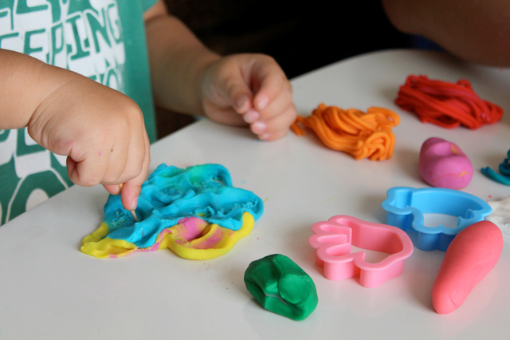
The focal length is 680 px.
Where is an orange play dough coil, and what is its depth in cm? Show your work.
Position in the image: (353, 130)
Edge pixels: (295, 121), (394, 137)
Size in the image = sqrt((394 - 295)^2 + (137 - 121)^2) = 100 px
True size ≈ 7.6 cm
Distance from the camera = focal length * true size / size in the image = 680 * 7.6 / 100 = 51.7 cm
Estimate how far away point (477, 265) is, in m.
0.36
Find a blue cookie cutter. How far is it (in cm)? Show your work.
Position in the image: (434, 203)
Edge pixels: (382, 207), (489, 214)
Size in the image = sqrt((489 - 382)^2 + (214 - 207)^2) = 107 px
True size ≈ 6.7 cm
Distance from the camera = focal length * true size / size in the image = 680 * 6.7 / 107 = 42.6 cm
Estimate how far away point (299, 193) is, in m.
0.45
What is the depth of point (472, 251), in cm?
36.7
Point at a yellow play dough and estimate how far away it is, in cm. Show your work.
Position in the image: (172, 241)
Edge pixels: (81, 247), (250, 231)
Size in the image = sqrt((250 - 81)^2 + (247 - 231)^2) = 170 px
True size ≈ 9.9 cm
Distance from the camera = focal length * true size / size in the image = 680 * 9.9 / 170 = 39.6 cm
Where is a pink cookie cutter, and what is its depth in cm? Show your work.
Position in the image: (363, 238)
Edge pixels: (308, 241), (409, 256)
Size in the image = sqrt((409 - 308)^2 + (256 - 241)^2) = 102 px
True size ≈ 5.8 cm
Distance from the camera = focal length * true size / size in the image = 680 * 5.8 / 102 = 38.7 cm
